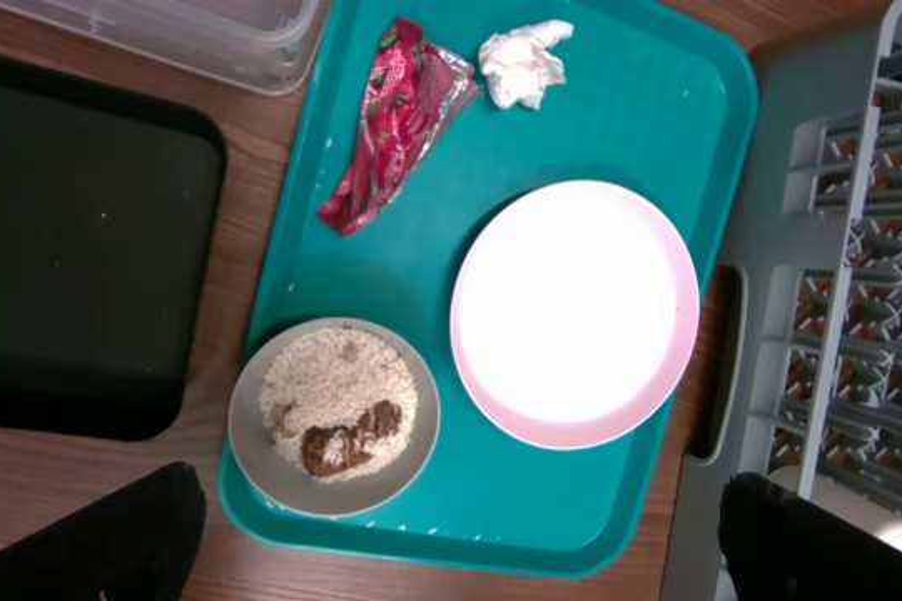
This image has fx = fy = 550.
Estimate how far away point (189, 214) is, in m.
0.324
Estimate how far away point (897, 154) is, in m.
0.422
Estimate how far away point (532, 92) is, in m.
0.344
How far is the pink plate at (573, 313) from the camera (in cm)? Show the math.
Real size ≈ 18.9 cm
Opposite edges: (575, 181), (575, 448)
Size in pixels = 448 − 181 = 267 px
Depth = focal length × real size / size in pixels = 550 × 18.9 / 267 = 38.9 cm
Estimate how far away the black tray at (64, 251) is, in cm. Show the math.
Real size ≈ 20.2 cm
Opposite edges: (40, 429), (79, 79)
Size in pixels = √((79 − 40)² + (429 − 79)²) = 352 px
Depth = focal length × real size / size in pixels = 550 × 20.2 / 352 = 31.6 cm
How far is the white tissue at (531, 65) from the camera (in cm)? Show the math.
Real size ≈ 5.2 cm
Opposite edges: (480, 65), (563, 65)
Size in pixels = 563 − 480 = 83 px
Depth = focal length × real size / size in pixels = 550 × 5.2 / 83 = 34.5 cm
